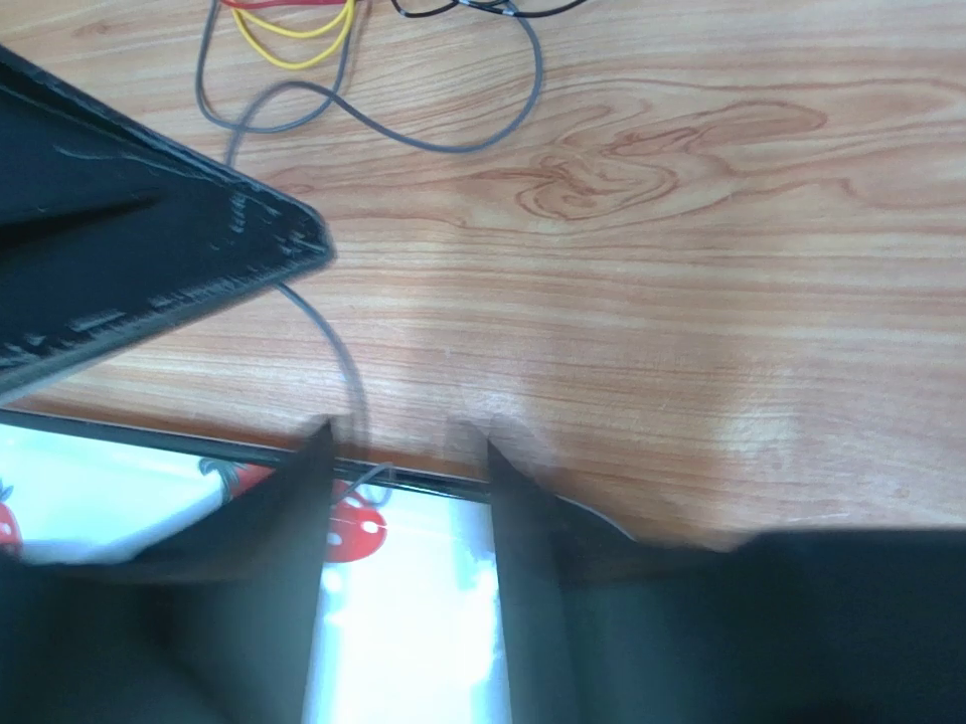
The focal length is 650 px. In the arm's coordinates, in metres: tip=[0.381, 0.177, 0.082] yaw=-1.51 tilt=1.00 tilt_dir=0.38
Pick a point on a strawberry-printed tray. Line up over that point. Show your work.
Strawberry-printed tray: at (69, 499)
Going straight down, the gripper lands at: (498, 421)
Gap right in the picture ≈ -0.208 m
Gap up in the picture ≈ -0.039 m
Picture right, in the arm's axes = (cos(yaw), sin(yaw)) = (cos(-1.51), sin(-1.51)) = (0.061, -0.998)
Picture up, in the arm's axes = (-sin(yaw), cos(yaw)) = (0.998, 0.061)
Move = gap right × picture right + gap up × picture up = -0.208 × (0.061, -0.998) + (-0.039) × (0.998, 0.061) = (-0.052, 0.205) m
Target = tip + move = (0.381, 0.177) + (-0.052, 0.205) = (0.329, 0.382) m
Length of the move = √((-0.052)² + 0.205²) = 0.211 m
Already lined up (within 0.02 m)? 0.211 ≥ 0.02, so no
